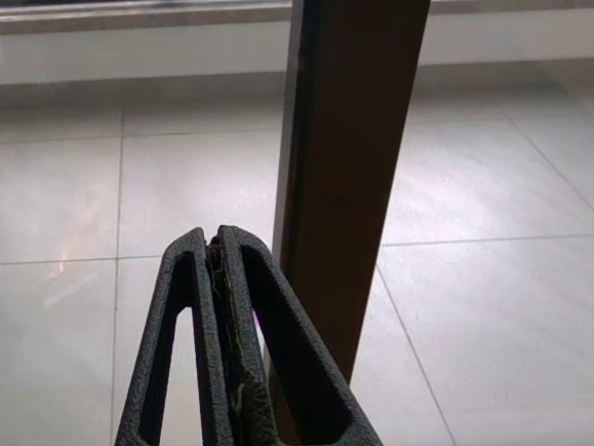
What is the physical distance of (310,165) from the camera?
1.912ft

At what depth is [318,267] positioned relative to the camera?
25.68 inches

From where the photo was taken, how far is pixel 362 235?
0.633 meters

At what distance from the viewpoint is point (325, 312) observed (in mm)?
688

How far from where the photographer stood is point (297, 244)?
2.085 feet

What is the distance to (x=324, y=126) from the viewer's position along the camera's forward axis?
0.562 metres
